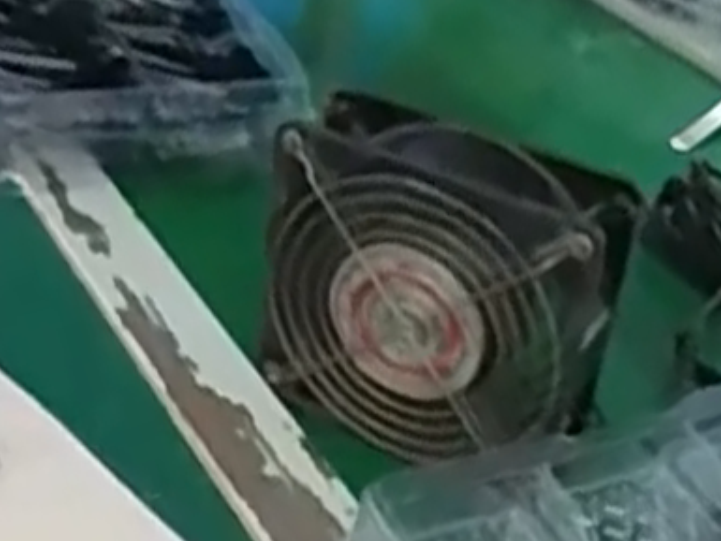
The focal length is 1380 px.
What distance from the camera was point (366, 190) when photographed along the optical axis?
470 millimetres

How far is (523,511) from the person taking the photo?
1.348 feet

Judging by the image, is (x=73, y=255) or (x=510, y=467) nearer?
(x=510, y=467)

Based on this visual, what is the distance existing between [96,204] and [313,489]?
20.8cm

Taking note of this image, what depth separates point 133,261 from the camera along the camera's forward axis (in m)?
0.585

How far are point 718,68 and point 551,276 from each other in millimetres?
490

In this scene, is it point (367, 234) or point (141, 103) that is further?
point (141, 103)

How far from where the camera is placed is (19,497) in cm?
42.4

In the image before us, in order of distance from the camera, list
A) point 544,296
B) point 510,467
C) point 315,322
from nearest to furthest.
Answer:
point 510,467
point 544,296
point 315,322

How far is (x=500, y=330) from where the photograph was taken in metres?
0.472

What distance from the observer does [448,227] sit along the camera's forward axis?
460 mm

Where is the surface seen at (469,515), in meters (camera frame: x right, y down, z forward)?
(0.032, 0.072, 0.404)

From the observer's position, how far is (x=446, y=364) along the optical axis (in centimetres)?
48.8

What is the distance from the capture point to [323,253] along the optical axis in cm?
49.3

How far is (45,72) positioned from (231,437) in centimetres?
23.2

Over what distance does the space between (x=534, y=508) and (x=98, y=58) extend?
34.8 cm

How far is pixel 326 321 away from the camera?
505 mm

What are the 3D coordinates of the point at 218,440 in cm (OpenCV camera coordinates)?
(-5.2, 6.2, 49.6)

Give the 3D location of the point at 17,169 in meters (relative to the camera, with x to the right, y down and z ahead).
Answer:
(-0.160, -0.047, 0.640)

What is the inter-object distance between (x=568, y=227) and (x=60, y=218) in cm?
26.1

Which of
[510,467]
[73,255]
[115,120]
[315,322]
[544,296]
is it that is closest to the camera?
[510,467]

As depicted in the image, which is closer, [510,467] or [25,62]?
[510,467]

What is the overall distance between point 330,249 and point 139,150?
0.667 feet
